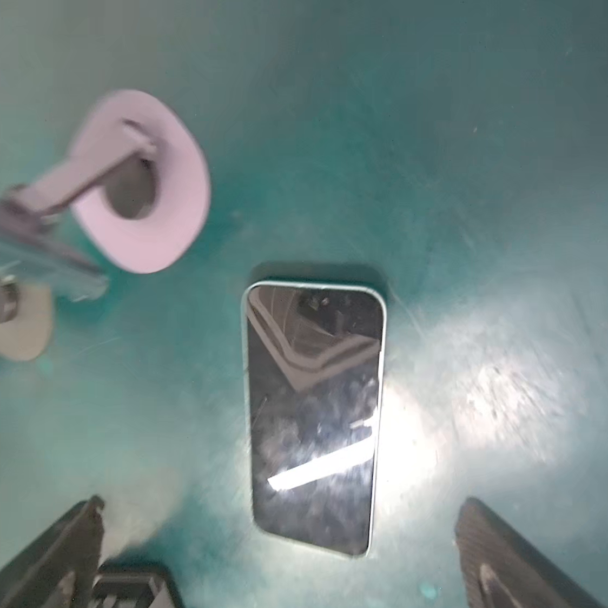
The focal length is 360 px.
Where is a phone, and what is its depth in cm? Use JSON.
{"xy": [312, 328], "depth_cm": 19.0}
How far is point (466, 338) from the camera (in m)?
0.173
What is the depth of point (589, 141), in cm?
14.4
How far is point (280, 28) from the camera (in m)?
0.168
